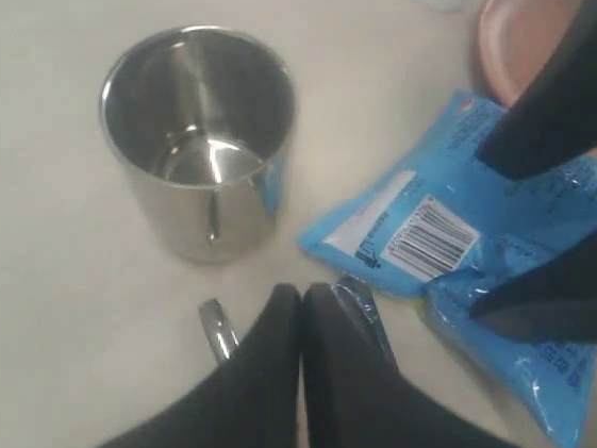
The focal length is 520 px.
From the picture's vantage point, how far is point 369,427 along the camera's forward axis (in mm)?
63

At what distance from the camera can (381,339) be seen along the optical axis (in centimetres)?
22.1

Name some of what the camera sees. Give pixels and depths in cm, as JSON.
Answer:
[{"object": "cup", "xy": [201, 142], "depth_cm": 23.6}, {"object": "fork handle", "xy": [354, 296], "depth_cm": 23.0}, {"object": "knife handle", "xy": [214, 328], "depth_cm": 22.1}]

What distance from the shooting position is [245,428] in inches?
2.44

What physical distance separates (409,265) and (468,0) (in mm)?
193

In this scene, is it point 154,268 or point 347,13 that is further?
point 347,13

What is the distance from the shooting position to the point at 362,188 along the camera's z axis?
25.6cm

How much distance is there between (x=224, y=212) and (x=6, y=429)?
0.378 feet

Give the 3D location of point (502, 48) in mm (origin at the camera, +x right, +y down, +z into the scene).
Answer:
(116, -100, 293)

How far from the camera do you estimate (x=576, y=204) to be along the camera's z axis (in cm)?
20.9

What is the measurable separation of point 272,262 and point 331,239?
0.030 m

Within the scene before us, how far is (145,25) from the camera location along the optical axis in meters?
0.292

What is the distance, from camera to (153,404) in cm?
21.1

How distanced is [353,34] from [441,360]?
185mm

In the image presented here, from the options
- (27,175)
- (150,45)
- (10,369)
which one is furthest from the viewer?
(27,175)

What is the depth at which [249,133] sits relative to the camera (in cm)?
22.9

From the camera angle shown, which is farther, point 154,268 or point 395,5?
point 395,5

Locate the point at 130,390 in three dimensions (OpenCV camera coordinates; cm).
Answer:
(-6.6, 6.5, 21.3)
